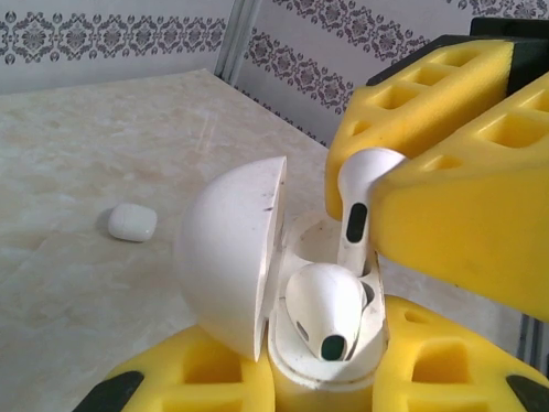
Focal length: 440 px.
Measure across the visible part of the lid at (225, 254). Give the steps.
Actual size ≈ 3.0 cm
Edge pixels: (216, 339), (235, 169)
Size in the image = √((235 - 216)² + (339 - 169)²) = 171 px
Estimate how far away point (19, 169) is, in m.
0.463
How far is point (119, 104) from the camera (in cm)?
65.1
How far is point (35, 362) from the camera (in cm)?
31.3
